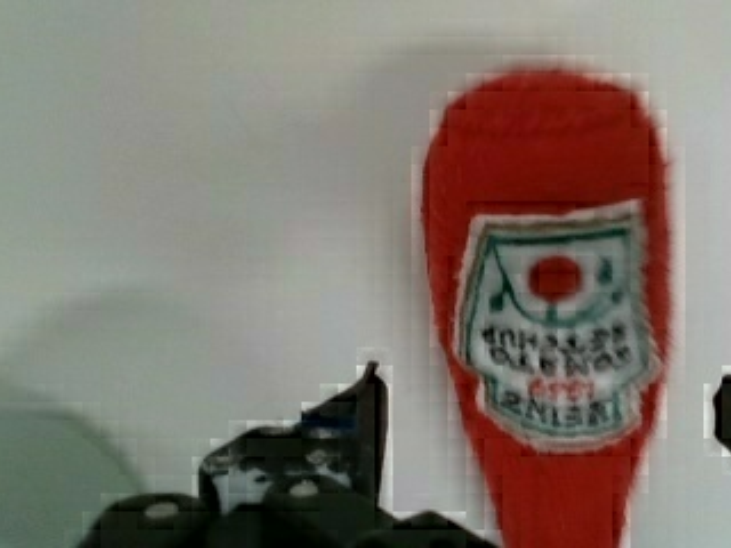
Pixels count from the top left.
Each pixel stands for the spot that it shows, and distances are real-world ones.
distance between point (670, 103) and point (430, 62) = 0.08 m
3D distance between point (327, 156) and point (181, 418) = 0.09 m
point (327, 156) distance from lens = 0.22 m
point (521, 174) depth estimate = 0.19 m
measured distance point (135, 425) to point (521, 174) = 0.14 m
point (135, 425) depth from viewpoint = 0.22 m
